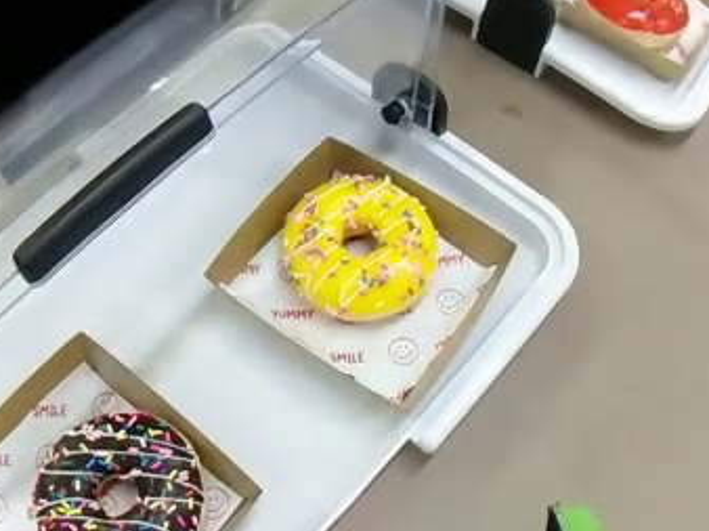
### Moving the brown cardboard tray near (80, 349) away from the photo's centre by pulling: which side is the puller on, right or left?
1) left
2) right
1) left

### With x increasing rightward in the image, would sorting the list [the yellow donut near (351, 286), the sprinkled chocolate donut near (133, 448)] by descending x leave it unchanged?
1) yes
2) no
1) yes

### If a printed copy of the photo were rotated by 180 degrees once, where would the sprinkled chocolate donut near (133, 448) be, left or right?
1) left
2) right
2) right

